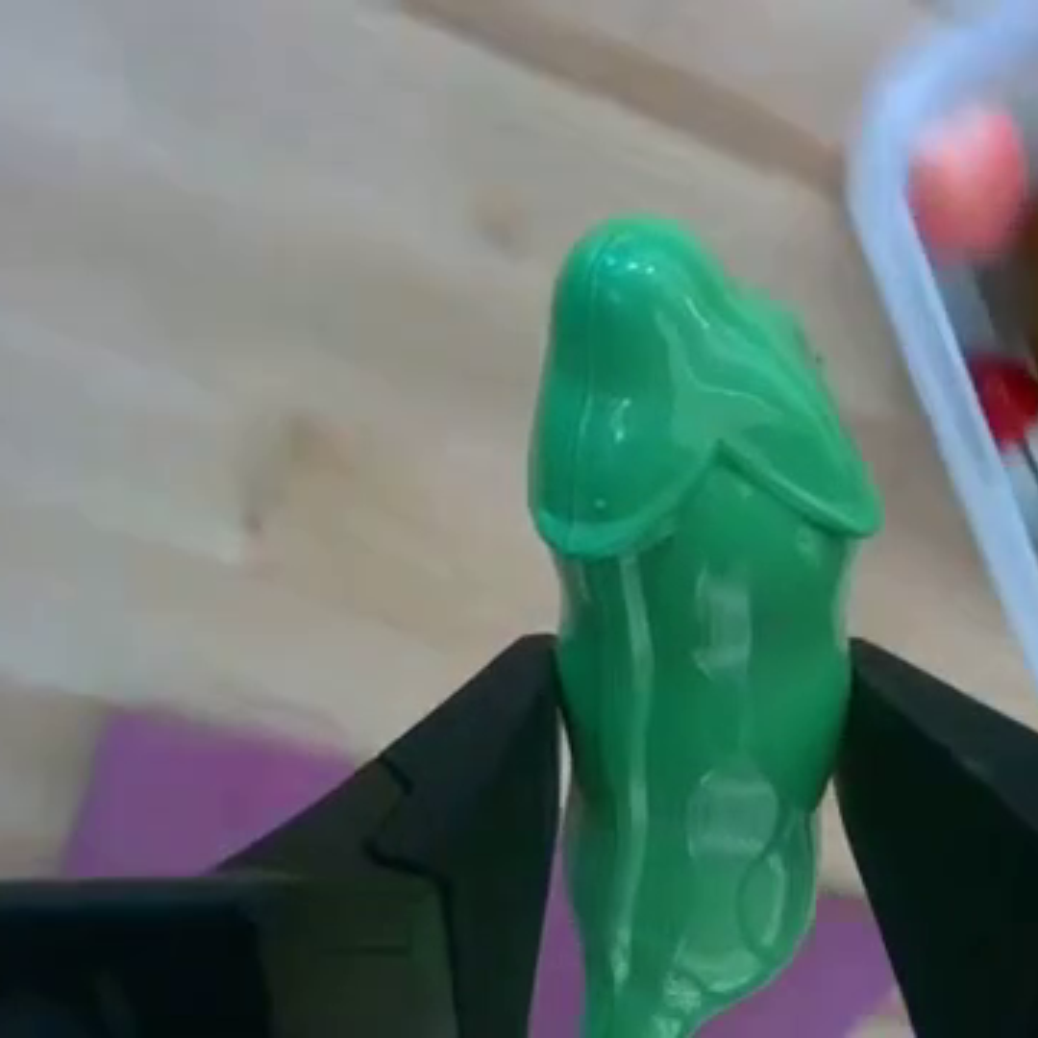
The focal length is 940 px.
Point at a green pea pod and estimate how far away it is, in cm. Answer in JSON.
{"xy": [704, 506], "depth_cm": 8.6}
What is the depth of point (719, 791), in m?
0.092
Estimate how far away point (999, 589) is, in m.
0.253
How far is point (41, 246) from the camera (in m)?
0.203
